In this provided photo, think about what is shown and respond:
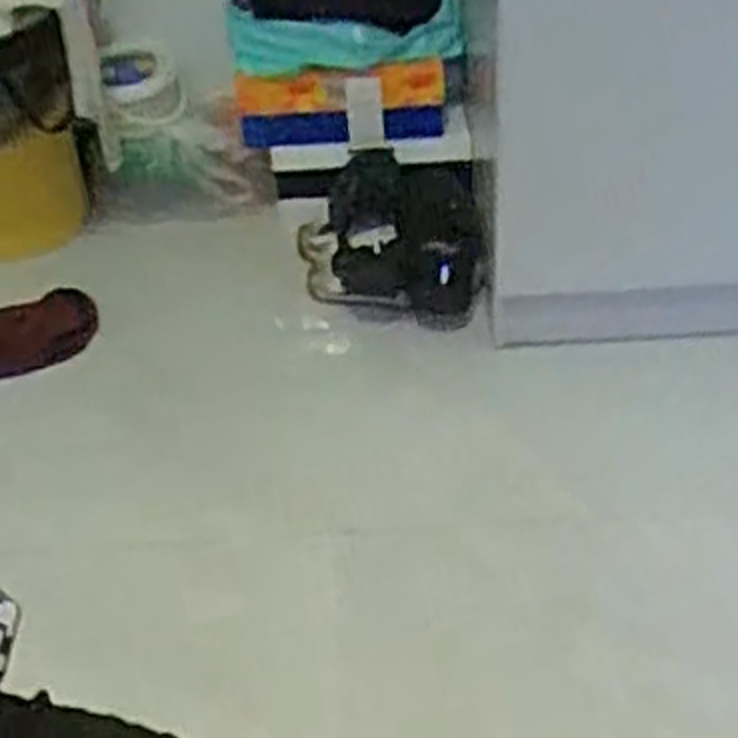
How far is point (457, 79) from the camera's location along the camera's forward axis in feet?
5.487

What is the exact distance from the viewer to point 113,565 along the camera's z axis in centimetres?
125.5

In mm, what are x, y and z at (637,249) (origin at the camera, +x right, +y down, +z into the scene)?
(347, -155, 1484)

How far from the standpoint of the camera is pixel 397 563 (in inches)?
49.38

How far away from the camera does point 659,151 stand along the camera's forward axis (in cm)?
140.2

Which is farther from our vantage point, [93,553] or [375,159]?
[375,159]

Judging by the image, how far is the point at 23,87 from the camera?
4.548ft

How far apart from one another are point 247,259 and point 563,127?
0.523 m

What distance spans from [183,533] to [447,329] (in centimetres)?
45.6

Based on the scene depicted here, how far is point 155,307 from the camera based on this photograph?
5.356 feet

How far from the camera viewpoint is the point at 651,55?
1.270 meters

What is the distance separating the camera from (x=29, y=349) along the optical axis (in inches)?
60.10

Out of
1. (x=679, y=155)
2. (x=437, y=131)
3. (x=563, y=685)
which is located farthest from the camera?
(x=437, y=131)

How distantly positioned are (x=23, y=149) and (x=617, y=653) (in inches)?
38.07

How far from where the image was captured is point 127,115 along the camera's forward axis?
1.587 metres

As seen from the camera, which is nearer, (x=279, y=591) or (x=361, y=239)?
(x=279, y=591)

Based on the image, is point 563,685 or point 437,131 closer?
point 563,685

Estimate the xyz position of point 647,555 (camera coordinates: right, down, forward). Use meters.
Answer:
(0.297, 0.199, 1.216)

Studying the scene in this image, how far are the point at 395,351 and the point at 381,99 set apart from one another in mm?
336

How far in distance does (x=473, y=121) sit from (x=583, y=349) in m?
0.328

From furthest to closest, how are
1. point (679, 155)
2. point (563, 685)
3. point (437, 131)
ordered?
point (437, 131) → point (679, 155) → point (563, 685)

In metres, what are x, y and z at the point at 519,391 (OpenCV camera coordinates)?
(0.197, 0.029, 1.507)

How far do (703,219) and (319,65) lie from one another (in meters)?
0.532
